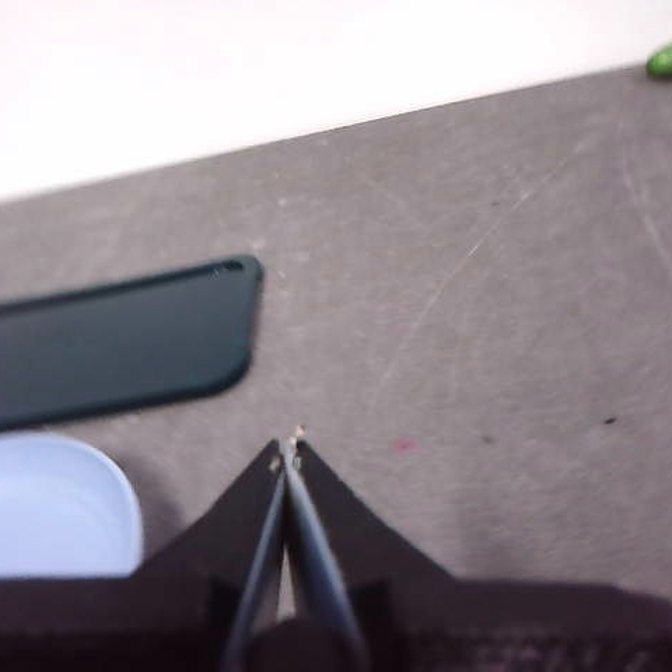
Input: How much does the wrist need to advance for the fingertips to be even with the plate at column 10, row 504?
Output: 0.171 meters
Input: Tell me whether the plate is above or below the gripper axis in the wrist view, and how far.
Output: Down: 0.130 meters
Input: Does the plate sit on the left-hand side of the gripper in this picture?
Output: Yep
